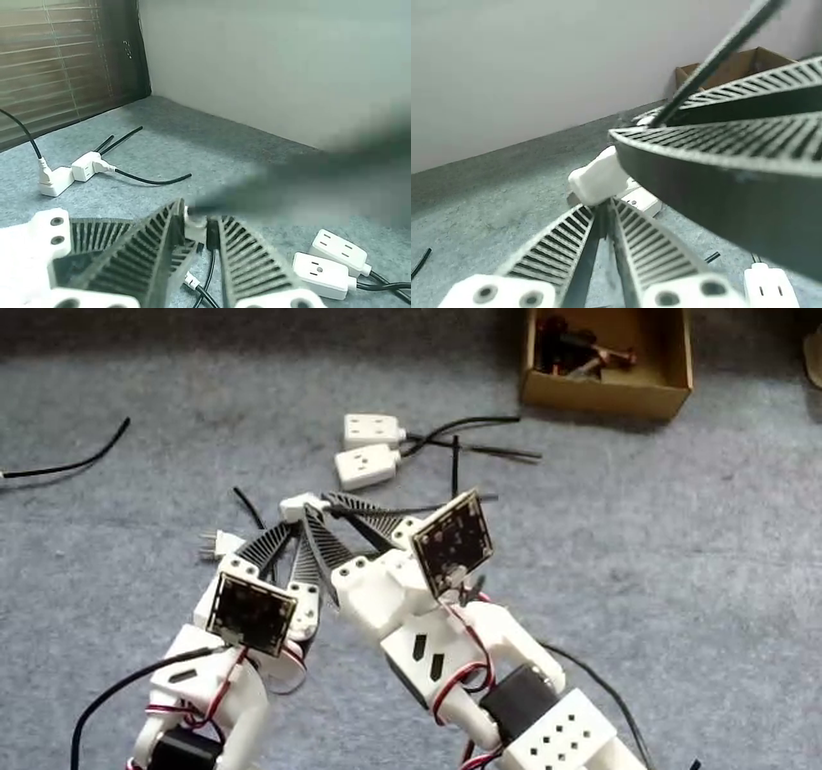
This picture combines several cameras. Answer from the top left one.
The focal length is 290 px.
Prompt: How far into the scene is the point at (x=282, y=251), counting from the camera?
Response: Around 31.3 cm

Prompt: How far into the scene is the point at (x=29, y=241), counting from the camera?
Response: Around 11.8 cm

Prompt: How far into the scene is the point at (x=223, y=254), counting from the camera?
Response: Around 9.5 cm

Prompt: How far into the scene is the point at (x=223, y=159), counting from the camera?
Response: Around 47.2 cm

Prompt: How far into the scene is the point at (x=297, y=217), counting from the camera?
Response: Around 35.4 cm

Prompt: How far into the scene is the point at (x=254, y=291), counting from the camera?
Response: Around 7.8 cm

